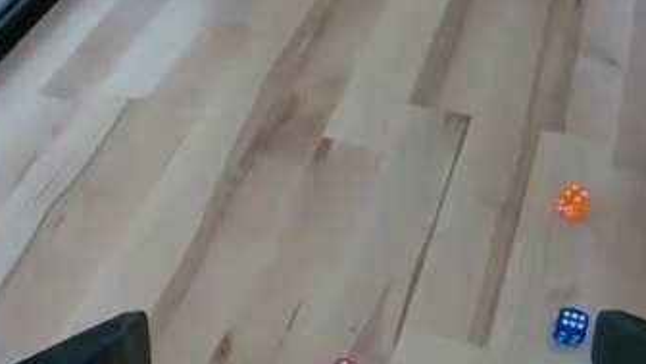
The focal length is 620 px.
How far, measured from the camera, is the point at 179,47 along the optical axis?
1.567 feet

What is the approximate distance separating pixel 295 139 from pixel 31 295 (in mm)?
183

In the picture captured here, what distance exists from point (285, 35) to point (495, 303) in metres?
0.259

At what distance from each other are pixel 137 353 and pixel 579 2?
456 millimetres

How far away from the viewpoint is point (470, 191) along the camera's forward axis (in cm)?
36.7

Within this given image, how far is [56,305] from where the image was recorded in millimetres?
343

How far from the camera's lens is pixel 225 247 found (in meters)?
0.358

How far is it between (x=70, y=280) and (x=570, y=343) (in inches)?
10.75

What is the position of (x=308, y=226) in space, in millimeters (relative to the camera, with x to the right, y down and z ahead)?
(-9, 26, 362)

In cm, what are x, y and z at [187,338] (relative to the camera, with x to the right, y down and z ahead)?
(-7.2, 8.2, 32.3)

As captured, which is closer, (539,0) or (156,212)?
(156,212)

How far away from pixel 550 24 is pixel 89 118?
1.097 feet

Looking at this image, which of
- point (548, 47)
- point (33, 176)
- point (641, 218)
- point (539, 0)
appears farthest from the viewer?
point (539, 0)

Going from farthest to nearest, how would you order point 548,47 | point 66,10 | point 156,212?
point 66,10, point 548,47, point 156,212

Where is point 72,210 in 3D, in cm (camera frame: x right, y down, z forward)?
(-15.7, 1.8, 38.6)

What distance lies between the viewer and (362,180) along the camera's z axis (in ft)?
1.247

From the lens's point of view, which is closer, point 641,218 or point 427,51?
point 641,218

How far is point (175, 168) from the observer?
0.401 meters

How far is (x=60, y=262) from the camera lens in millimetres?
361

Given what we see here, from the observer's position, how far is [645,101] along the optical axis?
0.400 m

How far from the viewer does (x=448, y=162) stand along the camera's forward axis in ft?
1.255

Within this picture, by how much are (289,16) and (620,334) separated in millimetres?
425
